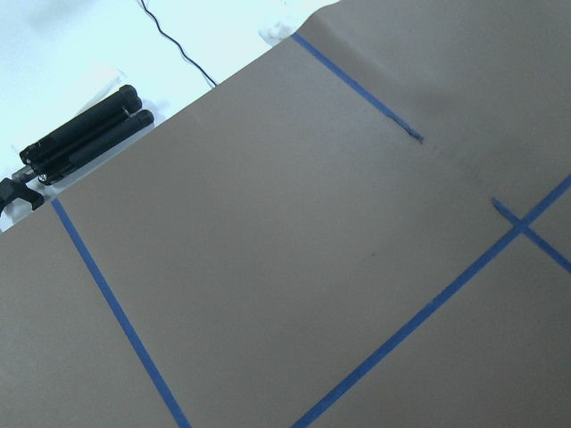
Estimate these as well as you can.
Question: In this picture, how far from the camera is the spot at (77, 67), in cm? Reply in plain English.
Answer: The spot at (77, 67) has a depth from the camera of 64.8 centimetres.

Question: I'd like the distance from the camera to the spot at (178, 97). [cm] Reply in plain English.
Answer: From the lens, the spot at (178, 97) is about 60.2 centimetres away.

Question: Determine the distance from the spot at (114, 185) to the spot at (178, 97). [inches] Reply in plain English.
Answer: In the real scene, the spot at (114, 185) and the spot at (178, 97) are separated by 6.9 inches, point to point.

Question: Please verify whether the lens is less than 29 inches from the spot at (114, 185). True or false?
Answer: true

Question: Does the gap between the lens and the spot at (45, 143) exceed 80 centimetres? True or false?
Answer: false

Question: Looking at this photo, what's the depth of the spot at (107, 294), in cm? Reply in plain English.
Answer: The range from the camera to the spot at (107, 294) is 45.0 centimetres.

